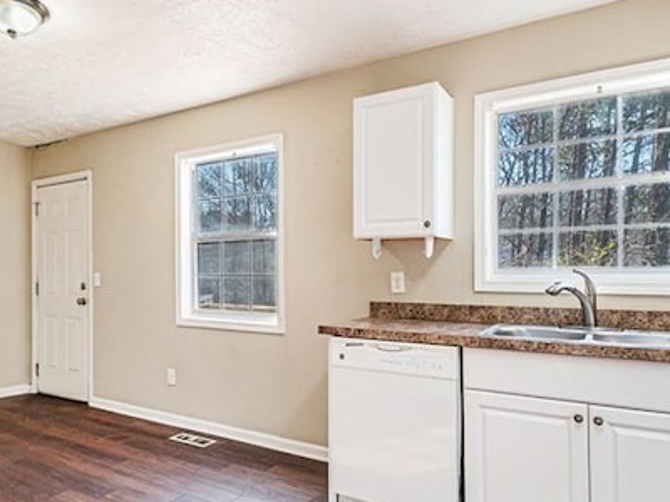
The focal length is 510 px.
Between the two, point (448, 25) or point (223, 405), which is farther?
point (223, 405)

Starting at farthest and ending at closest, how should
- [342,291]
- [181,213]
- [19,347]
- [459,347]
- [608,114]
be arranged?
[19,347], [181,213], [342,291], [608,114], [459,347]

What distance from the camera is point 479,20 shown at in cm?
268

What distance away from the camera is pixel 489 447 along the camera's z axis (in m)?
2.11

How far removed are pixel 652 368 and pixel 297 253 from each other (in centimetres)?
205

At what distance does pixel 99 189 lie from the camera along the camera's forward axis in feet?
14.4

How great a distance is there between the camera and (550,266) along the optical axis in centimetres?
269

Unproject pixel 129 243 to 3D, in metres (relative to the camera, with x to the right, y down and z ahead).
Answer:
(-1.73, -0.06, 4.16)

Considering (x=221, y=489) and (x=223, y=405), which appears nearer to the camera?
(x=221, y=489)

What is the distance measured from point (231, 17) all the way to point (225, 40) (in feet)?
0.83

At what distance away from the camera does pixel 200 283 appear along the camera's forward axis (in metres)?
3.90

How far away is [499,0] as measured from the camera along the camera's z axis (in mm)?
2504

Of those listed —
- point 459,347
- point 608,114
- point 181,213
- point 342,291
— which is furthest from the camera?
point 181,213

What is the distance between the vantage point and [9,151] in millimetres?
4738

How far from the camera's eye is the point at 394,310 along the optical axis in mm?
2952

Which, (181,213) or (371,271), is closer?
(371,271)

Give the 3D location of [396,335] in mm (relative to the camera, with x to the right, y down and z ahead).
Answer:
(266, 382, 2284)

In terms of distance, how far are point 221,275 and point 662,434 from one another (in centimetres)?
284

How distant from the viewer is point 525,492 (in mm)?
2037

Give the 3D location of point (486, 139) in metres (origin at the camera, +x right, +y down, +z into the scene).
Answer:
(0.79, -0.58, 2.79)

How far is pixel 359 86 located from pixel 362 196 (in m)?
0.82

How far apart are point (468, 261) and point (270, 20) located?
160 cm

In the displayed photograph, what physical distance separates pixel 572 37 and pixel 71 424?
4.15 m
